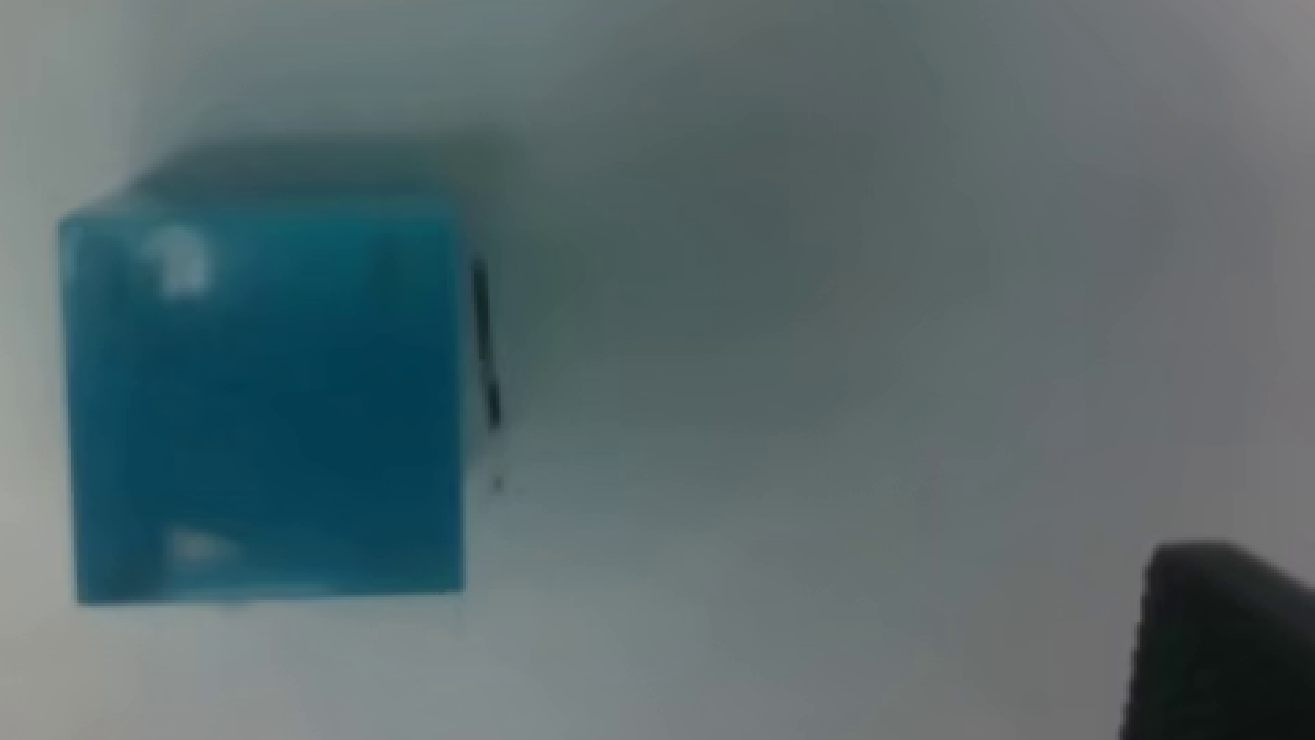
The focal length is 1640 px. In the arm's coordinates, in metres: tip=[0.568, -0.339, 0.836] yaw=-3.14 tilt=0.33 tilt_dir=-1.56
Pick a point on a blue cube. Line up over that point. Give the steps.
Blue cube: at (267, 407)
Where the gripper would land: (480, 522)
Gap right in the picture ≈ -0.021 m
Gap up in the picture ≈ 0.012 m
Picture right, in the arm's axes = (cos(yaw), sin(yaw)) = (cos(-3.14), sin(-3.14)) = (-1.000, -0.002)
Picture up, in the arm's axes = (-sin(yaw), cos(yaw)) = (0.002, -1.000)
Move = gap right × picture right + gap up × picture up = -0.021 × (-1.000, -0.002) + 0.012 × (0.002, -1.000) = (0.021, -0.012) m
Goal = tip + move = (0.568, -0.339) + (0.021, -0.012) = (0.589, -0.351) m
Distance to move = √(0.021² + (-0.012)²) = 0.024 m
Lined up before moving (within 0.02 m)? 0.024 ≥ 0.02, so no
